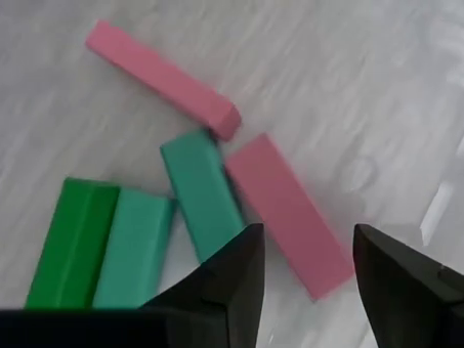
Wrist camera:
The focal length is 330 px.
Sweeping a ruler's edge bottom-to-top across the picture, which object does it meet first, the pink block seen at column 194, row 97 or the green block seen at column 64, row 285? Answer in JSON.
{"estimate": "the green block"}
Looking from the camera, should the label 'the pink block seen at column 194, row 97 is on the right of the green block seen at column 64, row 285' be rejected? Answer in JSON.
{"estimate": "no"}
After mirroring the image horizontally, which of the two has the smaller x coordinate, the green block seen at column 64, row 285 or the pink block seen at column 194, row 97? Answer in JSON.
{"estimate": "the pink block"}
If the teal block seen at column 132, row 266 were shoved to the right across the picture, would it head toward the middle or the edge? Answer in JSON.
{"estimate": "the middle"}
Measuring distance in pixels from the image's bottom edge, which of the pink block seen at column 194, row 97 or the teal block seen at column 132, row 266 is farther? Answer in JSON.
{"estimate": "the pink block"}
